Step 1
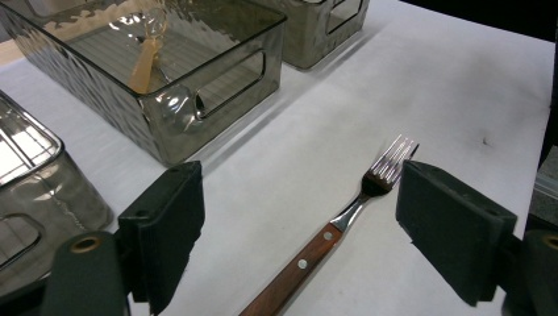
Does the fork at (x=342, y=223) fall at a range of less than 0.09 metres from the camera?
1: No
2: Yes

1: No

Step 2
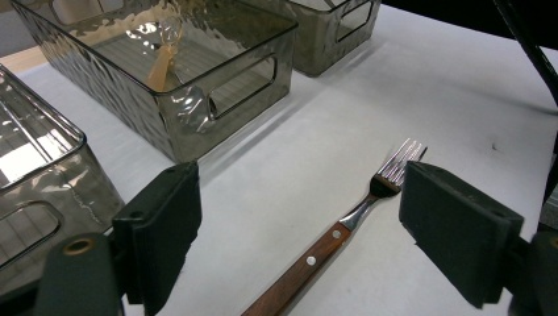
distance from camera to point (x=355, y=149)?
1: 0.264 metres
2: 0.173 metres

1: 0.264 metres

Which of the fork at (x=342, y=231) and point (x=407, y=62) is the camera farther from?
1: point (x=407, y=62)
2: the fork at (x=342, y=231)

1: point (x=407, y=62)

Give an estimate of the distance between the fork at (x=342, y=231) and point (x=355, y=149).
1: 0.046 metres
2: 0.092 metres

2: 0.092 metres

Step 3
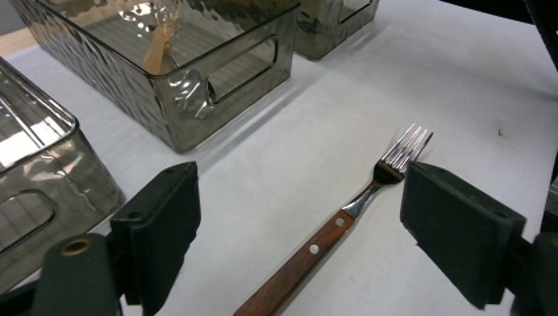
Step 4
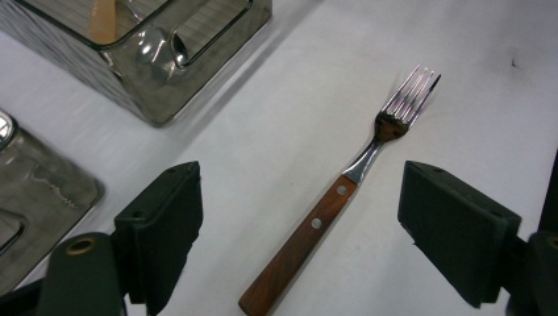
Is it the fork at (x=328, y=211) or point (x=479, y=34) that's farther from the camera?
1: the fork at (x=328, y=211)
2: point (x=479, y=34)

2: point (x=479, y=34)

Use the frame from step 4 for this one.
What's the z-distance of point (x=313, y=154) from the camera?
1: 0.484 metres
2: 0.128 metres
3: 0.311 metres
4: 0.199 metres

4: 0.199 metres

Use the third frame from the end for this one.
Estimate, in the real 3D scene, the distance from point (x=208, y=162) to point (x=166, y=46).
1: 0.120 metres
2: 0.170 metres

2: 0.170 metres

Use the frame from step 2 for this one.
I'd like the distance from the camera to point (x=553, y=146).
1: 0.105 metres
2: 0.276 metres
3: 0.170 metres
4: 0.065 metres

2: 0.276 metres

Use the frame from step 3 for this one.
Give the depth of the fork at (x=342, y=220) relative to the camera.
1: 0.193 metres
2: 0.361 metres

1: 0.193 metres

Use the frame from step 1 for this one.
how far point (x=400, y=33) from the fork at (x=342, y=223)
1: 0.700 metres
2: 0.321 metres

2: 0.321 metres

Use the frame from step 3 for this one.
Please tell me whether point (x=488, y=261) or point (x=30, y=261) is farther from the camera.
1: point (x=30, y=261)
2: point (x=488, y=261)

1: point (x=30, y=261)

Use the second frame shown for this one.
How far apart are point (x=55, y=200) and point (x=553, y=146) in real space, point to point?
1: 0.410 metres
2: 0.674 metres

1: 0.410 metres

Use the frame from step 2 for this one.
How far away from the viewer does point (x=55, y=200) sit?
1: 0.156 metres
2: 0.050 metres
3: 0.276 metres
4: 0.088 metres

1: 0.156 metres

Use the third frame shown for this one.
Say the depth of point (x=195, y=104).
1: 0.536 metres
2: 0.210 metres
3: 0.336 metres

2: 0.210 metres

